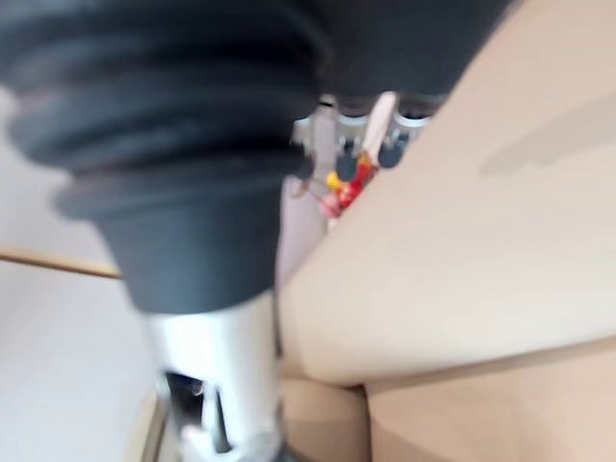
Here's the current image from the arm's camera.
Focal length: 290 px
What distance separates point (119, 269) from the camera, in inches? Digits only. 2.8
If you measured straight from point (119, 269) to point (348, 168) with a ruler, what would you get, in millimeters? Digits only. 129
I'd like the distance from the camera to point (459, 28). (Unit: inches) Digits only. 2.4
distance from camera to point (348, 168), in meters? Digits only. 0.167
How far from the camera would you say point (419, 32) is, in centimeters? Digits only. 6.2
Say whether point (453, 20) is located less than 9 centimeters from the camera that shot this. yes
